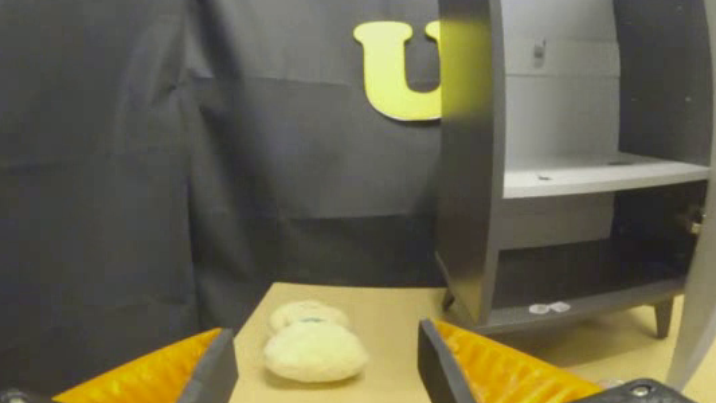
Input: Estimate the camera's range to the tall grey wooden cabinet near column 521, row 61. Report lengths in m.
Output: 0.748 meters or so.
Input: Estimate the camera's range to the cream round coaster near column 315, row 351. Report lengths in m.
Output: 0.581 meters or so.
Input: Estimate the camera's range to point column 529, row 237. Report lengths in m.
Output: 0.799 meters or so.
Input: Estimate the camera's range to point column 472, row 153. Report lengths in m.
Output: 0.599 meters or so.
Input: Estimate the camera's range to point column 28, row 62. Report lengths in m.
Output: 0.588 meters or so.
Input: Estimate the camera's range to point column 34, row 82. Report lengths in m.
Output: 0.612 meters or so.
